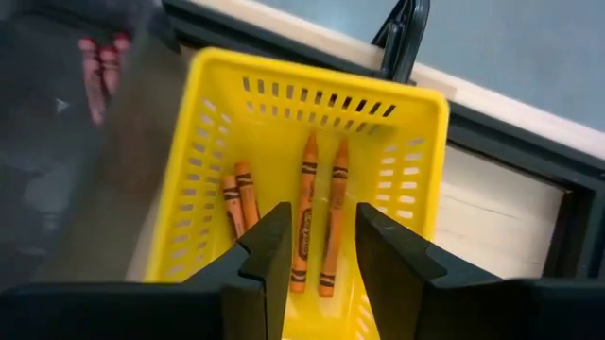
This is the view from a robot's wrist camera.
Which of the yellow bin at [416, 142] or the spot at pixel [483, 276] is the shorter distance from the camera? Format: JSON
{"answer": "spot at pixel [483, 276]"}
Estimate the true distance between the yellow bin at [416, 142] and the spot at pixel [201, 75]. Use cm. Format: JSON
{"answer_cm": 10.4}
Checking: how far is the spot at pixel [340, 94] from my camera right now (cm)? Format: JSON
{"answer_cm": 14.3}
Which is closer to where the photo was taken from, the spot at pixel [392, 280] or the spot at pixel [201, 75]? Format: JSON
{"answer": "spot at pixel [392, 280]"}
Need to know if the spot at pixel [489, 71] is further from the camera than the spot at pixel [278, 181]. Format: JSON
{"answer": true}
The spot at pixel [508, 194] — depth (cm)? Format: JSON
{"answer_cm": 19.1}
